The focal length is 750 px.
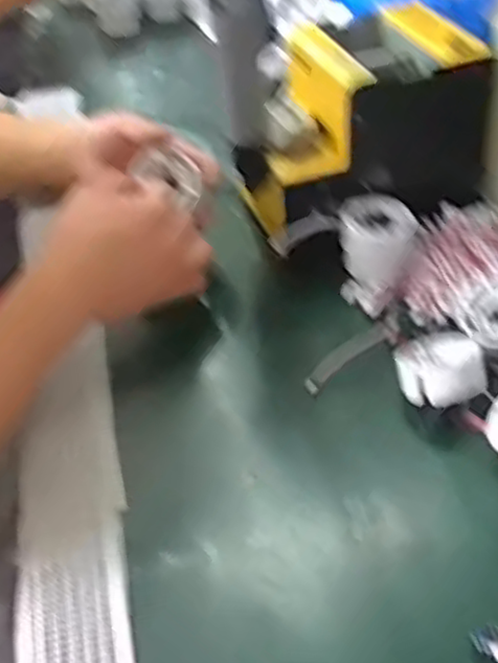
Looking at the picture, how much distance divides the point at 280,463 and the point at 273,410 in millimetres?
42

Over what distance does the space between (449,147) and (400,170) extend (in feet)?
0.141

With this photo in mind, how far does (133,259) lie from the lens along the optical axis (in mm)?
522

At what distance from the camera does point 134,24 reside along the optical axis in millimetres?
1083

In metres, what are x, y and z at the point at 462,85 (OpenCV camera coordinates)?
(0.163, -0.187, 0.572)

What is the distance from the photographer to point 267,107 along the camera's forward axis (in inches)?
23.12

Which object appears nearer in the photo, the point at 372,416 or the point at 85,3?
the point at 372,416

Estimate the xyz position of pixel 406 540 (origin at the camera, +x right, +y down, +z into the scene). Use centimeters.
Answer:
(10.2, 13.5, 47.0)

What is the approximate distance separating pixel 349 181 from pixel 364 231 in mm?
42

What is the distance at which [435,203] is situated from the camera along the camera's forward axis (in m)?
0.611

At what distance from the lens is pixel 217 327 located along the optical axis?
23.17 inches

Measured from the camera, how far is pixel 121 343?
0.596m

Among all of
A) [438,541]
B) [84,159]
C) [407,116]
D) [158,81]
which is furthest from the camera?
[158,81]

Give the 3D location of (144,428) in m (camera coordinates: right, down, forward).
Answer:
(-0.080, 0.075, 0.578)

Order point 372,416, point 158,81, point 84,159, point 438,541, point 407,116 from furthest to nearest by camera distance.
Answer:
point 158,81
point 84,159
point 407,116
point 372,416
point 438,541

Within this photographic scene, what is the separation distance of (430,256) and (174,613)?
33.3cm

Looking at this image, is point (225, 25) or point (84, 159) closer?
point (225, 25)

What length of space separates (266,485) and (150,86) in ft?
2.252

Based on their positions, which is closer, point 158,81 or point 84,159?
point 84,159

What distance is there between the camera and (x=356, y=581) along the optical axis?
1.534 feet

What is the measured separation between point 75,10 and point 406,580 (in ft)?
3.082

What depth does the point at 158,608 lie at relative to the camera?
0.504 metres

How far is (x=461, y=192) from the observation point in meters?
0.615
